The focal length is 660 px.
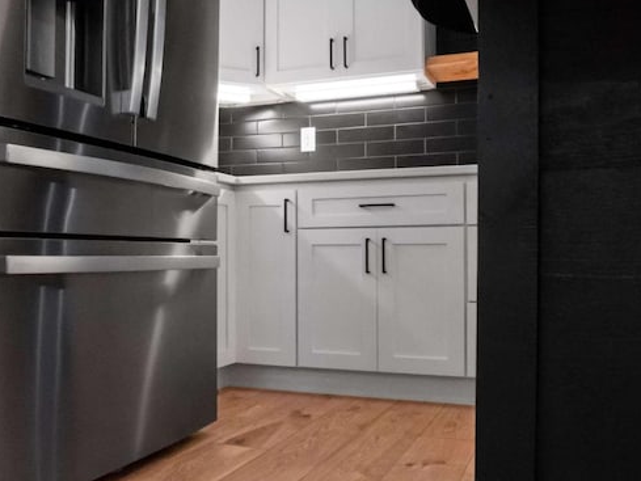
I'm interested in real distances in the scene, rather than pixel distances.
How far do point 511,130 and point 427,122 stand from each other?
2389 millimetres

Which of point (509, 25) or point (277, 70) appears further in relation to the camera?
point (277, 70)

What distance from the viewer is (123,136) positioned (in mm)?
1691

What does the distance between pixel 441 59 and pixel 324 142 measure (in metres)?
0.73

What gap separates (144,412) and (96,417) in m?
0.19

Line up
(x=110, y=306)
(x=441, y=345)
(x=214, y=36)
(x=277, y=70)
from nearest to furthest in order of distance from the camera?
(x=110, y=306), (x=214, y=36), (x=441, y=345), (x=277, y=70)

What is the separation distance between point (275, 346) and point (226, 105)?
1.34 meters

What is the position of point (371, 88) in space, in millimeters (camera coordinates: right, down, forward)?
(244, -725, 3116)

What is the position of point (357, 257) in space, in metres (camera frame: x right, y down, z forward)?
(0.15, 0.07, 2.69)

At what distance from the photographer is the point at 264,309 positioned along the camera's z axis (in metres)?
2.82

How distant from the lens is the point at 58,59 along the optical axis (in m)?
1.58

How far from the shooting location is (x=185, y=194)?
6.41ft

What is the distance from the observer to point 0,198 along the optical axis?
1.36 meters

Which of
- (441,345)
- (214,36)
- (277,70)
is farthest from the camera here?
(277,70)

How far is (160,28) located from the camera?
174 cm

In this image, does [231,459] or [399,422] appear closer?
[231,459]

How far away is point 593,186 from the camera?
75cm

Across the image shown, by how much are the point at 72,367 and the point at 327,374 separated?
1420 millimetres

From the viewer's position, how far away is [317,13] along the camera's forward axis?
298 centimetres

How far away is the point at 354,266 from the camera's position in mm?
2687

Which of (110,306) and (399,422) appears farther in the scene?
(399,422)

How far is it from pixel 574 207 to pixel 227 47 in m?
2.56

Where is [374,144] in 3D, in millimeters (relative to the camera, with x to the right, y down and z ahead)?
(261, -465, 3184)
